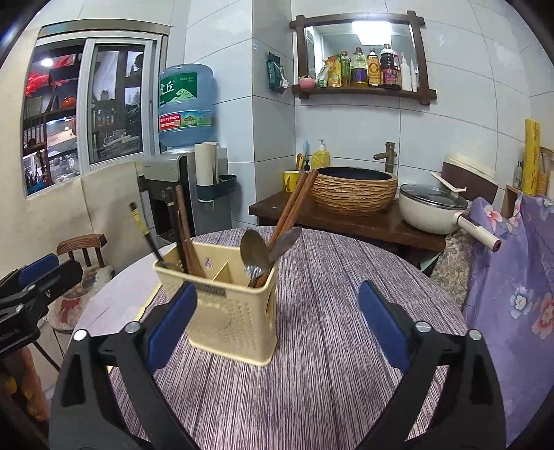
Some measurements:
Looking through the camera, the woven basin at [356, 190] is about 68.7 centimeters away.
For the white pot at [432, 207] versus point [330, 307], the deeper object is the white pot at [432, 207].
Relative to the camera, point [331, 44] sits at a depth of 83.1 centimeters.
The scene depth at point [250, 305] is 19.4 centimeters.
From where the picture was taken, point [330, 234] is about 62.3 centimeters away.
Relative to the camera, point [226, 321] sits at a depth of 21.7 centimeters.
